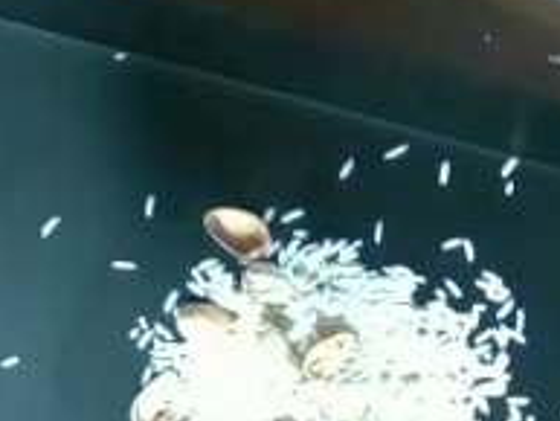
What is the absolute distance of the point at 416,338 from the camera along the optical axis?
0.277 metres

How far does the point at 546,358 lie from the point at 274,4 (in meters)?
0.129

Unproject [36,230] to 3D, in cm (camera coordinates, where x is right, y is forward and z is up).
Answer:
(-6.8, 25.8, -0.6)

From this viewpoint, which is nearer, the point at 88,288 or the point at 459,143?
the point at 88,288

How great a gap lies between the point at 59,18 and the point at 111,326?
0.281 ft

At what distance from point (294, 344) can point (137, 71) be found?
0.289 ft

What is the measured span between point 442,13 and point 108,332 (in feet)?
0.430

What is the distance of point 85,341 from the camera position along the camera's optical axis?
26.0 cm

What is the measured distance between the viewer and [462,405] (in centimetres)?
28.0

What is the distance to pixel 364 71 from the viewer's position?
0.865 ft

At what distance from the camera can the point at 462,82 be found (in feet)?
0.864

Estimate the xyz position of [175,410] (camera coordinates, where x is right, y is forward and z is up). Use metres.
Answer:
(-0.030, 0.263, -0.057)

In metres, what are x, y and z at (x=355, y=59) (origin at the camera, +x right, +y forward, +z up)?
(0.019, 0.261, 0.040)

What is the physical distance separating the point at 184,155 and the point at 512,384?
0.117 meters

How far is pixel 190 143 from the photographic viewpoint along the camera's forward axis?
0.874 feet

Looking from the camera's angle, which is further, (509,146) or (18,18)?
(509,146)

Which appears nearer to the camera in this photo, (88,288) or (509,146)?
(88,288)

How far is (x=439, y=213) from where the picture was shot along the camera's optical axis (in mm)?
280

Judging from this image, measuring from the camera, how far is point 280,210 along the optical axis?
0.271 meters

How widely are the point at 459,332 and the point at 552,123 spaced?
0.206 ft

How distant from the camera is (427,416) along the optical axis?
27.7 centimetres
